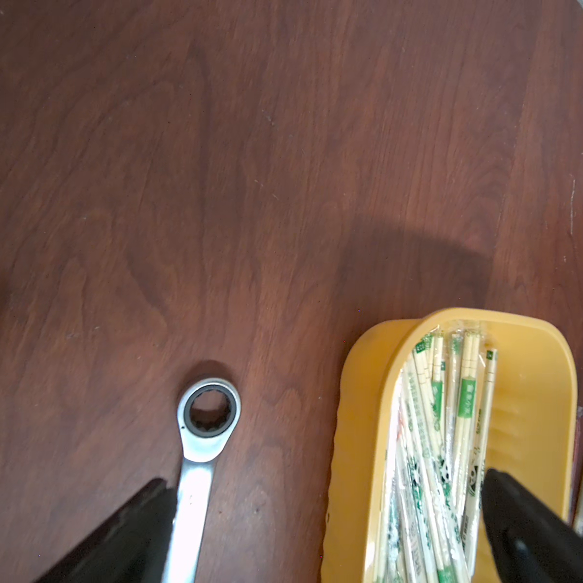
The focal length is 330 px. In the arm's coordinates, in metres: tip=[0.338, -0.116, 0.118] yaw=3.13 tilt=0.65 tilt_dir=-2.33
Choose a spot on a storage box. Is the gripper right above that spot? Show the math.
Storage box: pixel (550, 383)
Where the gripper would land: (251, 388)
Offset right in the picture ≈ 0.206 m
Offset up in the picture ≈ -0.013 m
Picture right, in the arm's axes = (cos(yaw), sin(yaw)) = (cos(3.13), sin(3.13)) = (-1.000, 0.012)
Picture up, in the arm's axes = (-sin(yaw), cos(yaw)) = (-0.012, -1.000)
Move = offset right × picture right + offset up × picture up = 0.206 × (-1.000, 0.012) + (-0.013) × (-0.012, -1.000) = (-0.206, 0.015) m
Target = tip + move = (0.338, -0.116) + (-0.206, 0.015) = (0.132, -0.101) m
Length of the move = √((-0.206)² + 0.015²) = 0.207 m
Lined up (within 0.02 m)? 0.207 ≥ 0.02, so no
